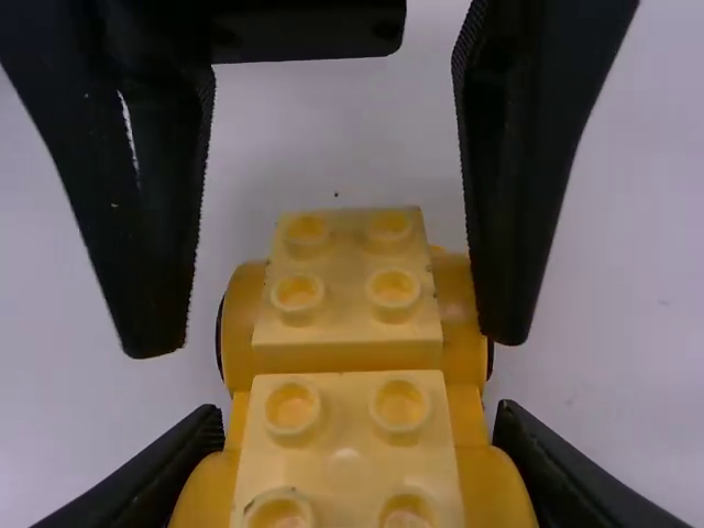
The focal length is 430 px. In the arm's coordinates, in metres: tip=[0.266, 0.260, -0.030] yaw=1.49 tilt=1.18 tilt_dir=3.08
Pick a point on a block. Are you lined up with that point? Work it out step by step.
Block: pixel (350, 450)
Going straight down, the gripper lands at: (356, 427)
Error right in the image ≈ 0.001 m
Error up in the image ≈ -0.015 m
Image right, in the arm's axes = (cos(yaw), sin(yaw)) = (cos(1.49), sin(1.49)) = (0.081, 0.997)
Image up, in the arm's axes = (-sin(yaw), cos(yaw)) = (-0.997, 0.081)
Move = error right * image right + error up * image up = 0.001 * (0.081, 0.997) + (-0.015) * (-0.997, 0.081) = (0.015, 0.000) m
Goal = tip + move = (0.266, 0.260) + (0.015, 0.000) = (0.281, 0.260) m
Length of the move = sqrt(0.015^2 + 0.000^2) = 0.015 m
Lined up (within 0.02 m)? 0.015 < 0.02, so yes
